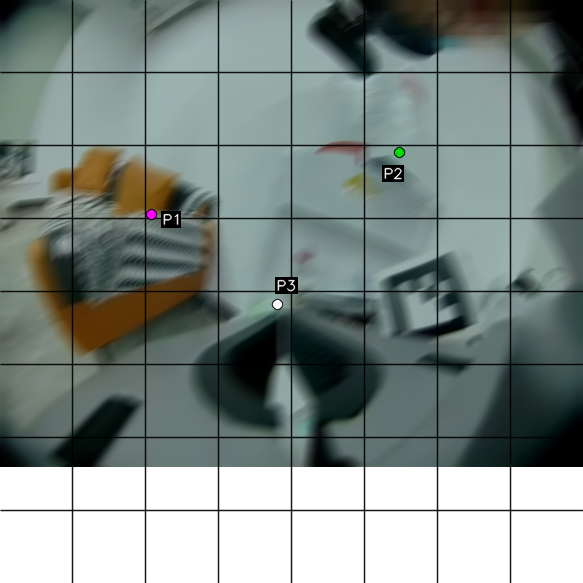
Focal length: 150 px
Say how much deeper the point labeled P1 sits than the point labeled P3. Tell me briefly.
by 4.8 inches

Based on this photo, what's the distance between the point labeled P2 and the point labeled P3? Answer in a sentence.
It comes to 15.8 inches.

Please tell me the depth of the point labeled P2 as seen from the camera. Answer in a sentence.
I'd estimate 9.7 inches.

